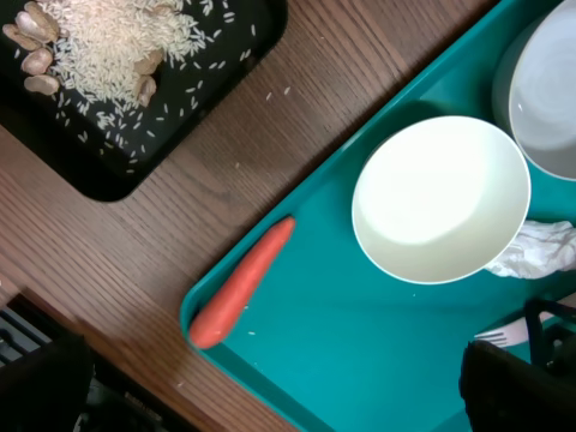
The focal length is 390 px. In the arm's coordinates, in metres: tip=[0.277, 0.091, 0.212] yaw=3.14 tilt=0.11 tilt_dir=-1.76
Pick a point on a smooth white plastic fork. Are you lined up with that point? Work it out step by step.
Smooth white plastic fork: at (509, 335)
Spot straight below the gripper: (270, 162)
Error right in the picture: about 0.215 m
Error up in the picture: about -0.155 m
Picture right, in the arm's axes = (cos(yaw), sin(yaw)) = (cos(3.14), sin(3.14)) = (-1.000, 0.002)
Picture up, in the arm's axes = (-sin(yaw), cos(yaw)) = (-0.002, -1.000)
Move = error right * picture right + error up * picture up = 0.215 * (-1.000, 0.002) + (-0.155) * (-0.002, -1.000) = (-0.215, 0.155) m
New position = tip + move = (0.277, 0.091) + (-0.215, 0.155) = (0.062, 0.246) m
Distance to move = sqrt((-0.215)^2 + 0.155^2) = 0.265 m
Lined up (within 0.02 m)? 0.265 >= 0.02, so no
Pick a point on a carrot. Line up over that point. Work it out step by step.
Carrot: at (216, 319)
Spot straight below the gripper: (270, 162)
Error right in the picture: about -0.044 m
Error up in the picture: about -0.124 m
Picture right, in the arm's axes = (cos(yaw), sin(yaw)) = (cos(3.14), sin(3.14)) = (-1.000, 0.002)
Picture up, in the arm's axes = (-sin(yaw), cos(yaw)) = (-0.002, -1.000)
Move = error right * picture right + error up * picture up = -0.044 * (-1.000, 0.002) + (-0.124) * (-0.002, -1.000) = (0.044, 0.124) m
New position = tip + move = (0.277, 0.091) + (0.044, 0.124) = (0.321, 0.215) m
Distance to move = sqrt(0.044^2 + 0.124^2) = 0.132 m
Already lined up (within 0.02 m)? 0.132 >= 0.02, so no
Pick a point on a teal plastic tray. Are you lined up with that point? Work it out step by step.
Teal plastic tray: at (349, 358)
Spot straight below the gripper: (270, 162)
Error right in the picture: about 0.074 m
Error up in the picture: about -0.186 m
Picture right, in the arm's axes = (cos(yaw), sin(yaw)) = (cos(3.14), sin(3.14)) = (-1.000, 0.002)
Picture up, in the arm's axes = (-sin(yaw), cos(yaw)) = (-0.002, -1.000)
Move = error right * picture right + error up * picture up = 0.074 * (-1.000, 0.002) + (-0.186) * (-0.002, -1.000) = (-0.074, 0.186) m
New position = tip + move = (0.277, 0.091) + (-0.074, 0.186) = (0.203, 0.277) m
Distance to move = sqrt((-0.074)^2 + 0.186^2) = 0.200 m
Lined up (within 0.02 m)? 0.200 >= 0.02, so no
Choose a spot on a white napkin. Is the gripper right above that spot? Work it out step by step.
White napkin: at (552, 247)
Spot straight below the gripper: (270, 162)
Error right in the picture: about 0.224 m
Error up in the picture: about -0.063 m
Picture right, in the arm's axes = (cos(yaw), sin(yaw)) = (cos(3.14), sin(3.14)) = (-1.000, 0.002)
Picture up, in the arm's axes = (-sin(yaw), cos(yaw)) = (-0.002, -1.000)
Move = error right * picture right + error up * picture up = 0.224 * (-1.000, 0.002) + (-0.063) * (-0.002, -1.000) = (-0.224, 0.063) m
New position = tip + move = (0.277, 0.091) + (-0.224, 0.063) = (0.053, 0.154) m
Distance to move = sqrt((-0.224)^2 + 0.063^2) = 0.233 m
Lined up (within 0.02 m)? 0.233 >= 0.02, so no
